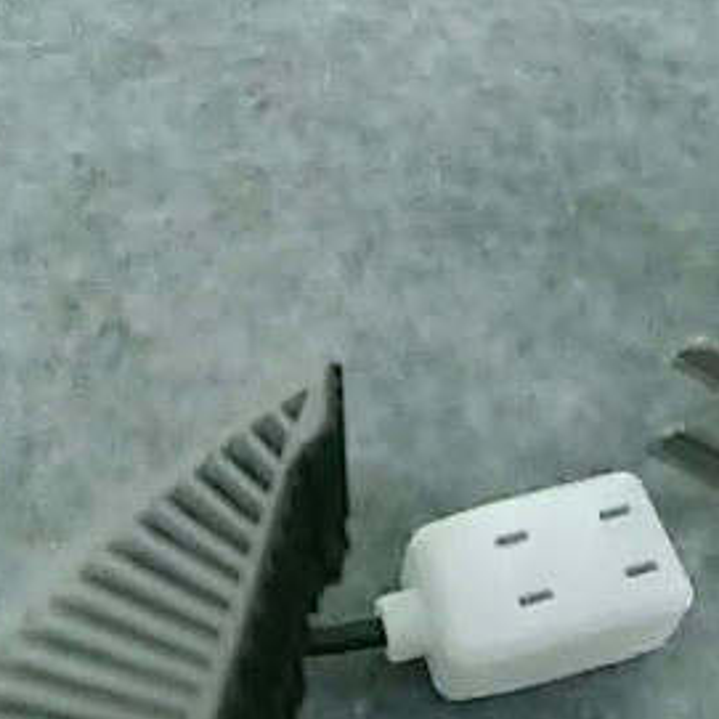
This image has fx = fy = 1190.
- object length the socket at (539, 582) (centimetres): 5.6
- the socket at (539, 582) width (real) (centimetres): 3.3
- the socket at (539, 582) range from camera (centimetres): 21.7
